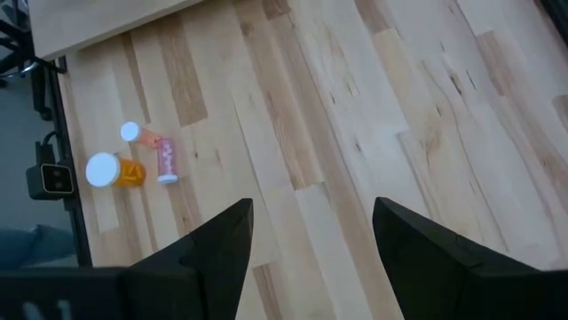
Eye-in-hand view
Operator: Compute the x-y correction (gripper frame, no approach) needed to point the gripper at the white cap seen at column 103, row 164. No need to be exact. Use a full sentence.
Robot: To line the gripper up with the white cap seen at column 103, row 164 in its own frame, it should move 250 millimetres to the left and 77 millimetres down.
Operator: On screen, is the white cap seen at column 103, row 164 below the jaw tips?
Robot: No.
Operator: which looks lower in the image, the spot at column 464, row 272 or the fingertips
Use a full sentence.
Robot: In the image, the spot at column 464, row 272 appears lower than the fingertips.
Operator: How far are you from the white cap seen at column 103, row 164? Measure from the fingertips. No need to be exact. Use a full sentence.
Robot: From the fingertips, the distance to the white cap seen at column 103, row 164 comes to 360 millimetres.
